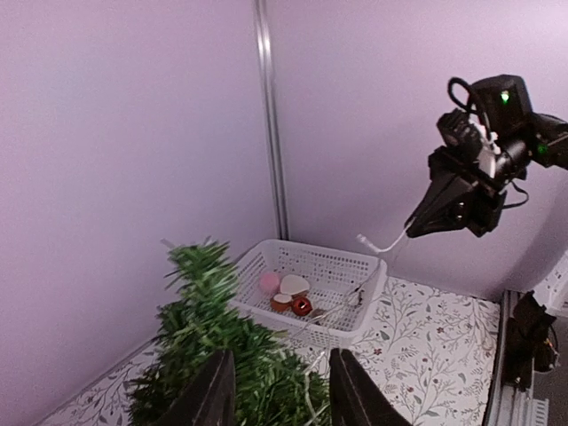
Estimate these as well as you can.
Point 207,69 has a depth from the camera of 667 mm.
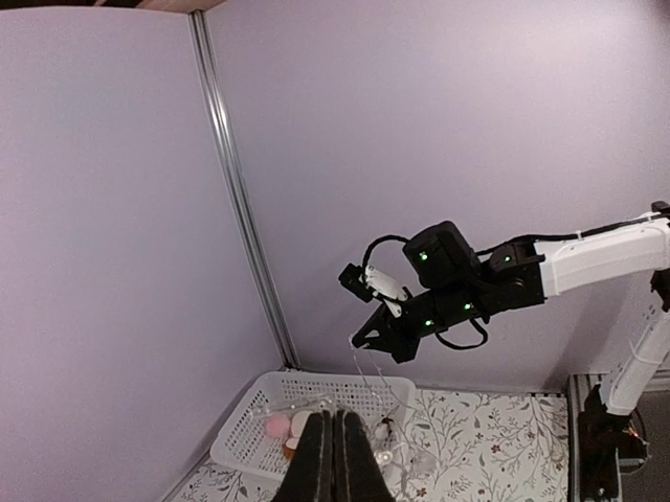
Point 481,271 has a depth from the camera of 398 mm.
